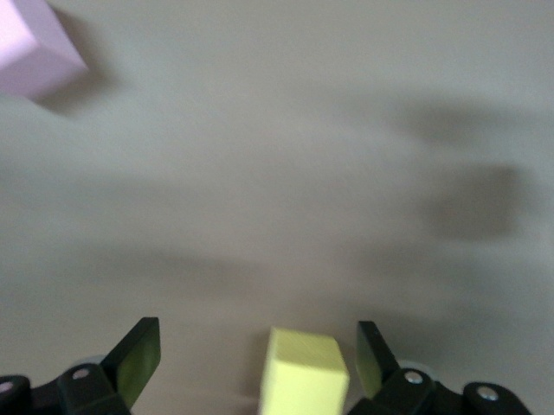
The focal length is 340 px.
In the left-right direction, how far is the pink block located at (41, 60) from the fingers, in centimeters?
17.1 cm left
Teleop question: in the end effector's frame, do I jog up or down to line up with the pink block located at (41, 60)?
up
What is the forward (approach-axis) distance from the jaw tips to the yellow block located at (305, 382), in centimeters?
8.8 cm
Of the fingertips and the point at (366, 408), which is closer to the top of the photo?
the fingertips
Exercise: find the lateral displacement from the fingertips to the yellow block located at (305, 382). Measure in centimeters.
3.0 cm right
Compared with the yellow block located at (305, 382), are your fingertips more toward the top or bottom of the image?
top
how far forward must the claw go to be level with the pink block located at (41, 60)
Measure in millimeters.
103 mm
